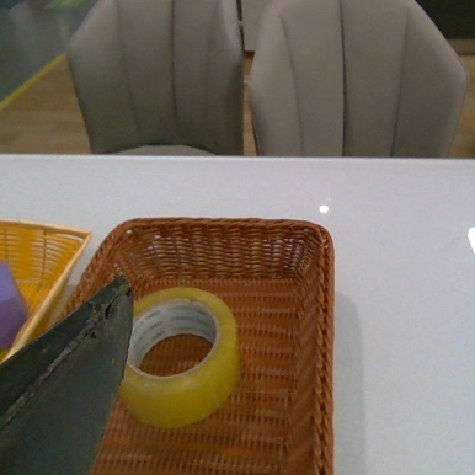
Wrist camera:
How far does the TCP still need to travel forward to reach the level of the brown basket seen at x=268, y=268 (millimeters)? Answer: Close to 347mm.
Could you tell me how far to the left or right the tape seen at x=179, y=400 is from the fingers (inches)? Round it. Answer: It comes to 4in left.
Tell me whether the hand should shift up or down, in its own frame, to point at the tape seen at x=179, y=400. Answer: Move the gripper down.
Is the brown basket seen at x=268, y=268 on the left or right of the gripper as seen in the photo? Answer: left
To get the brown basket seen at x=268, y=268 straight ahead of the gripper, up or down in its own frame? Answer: Shift down.
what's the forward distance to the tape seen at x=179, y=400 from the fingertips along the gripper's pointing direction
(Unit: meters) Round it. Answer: Around 0.17m to go.
